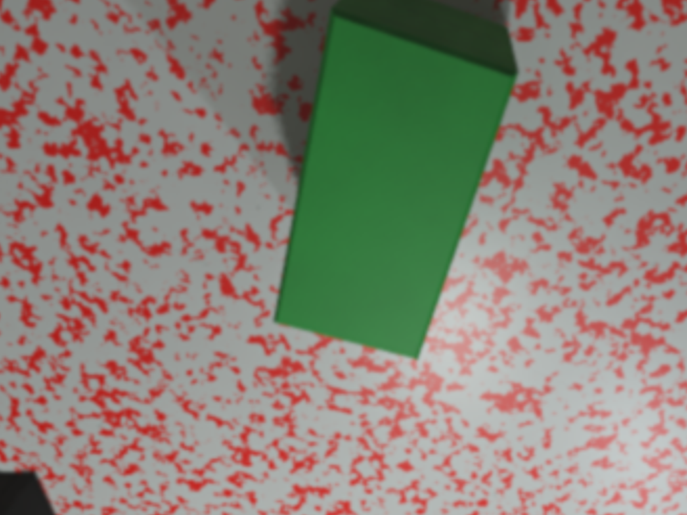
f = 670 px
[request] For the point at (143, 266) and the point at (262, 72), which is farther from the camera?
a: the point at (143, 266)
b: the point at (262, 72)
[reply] a: the point at (143, 266)
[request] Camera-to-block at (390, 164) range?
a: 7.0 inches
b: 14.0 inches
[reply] a: 7.0 inches
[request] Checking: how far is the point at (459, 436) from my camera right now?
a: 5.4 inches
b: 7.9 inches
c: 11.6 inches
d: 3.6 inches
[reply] c: 11.6 inches
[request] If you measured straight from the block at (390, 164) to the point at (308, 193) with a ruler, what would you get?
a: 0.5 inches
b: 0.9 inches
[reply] b: 0.9 inches
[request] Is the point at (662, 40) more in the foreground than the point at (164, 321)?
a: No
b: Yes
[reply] b: Yes
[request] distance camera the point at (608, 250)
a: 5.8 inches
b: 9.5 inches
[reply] b: 9.5 inches
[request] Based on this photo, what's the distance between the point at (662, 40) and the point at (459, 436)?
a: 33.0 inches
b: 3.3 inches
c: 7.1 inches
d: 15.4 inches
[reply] c: 7.1 inches
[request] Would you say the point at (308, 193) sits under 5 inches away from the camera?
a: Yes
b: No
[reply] b: No
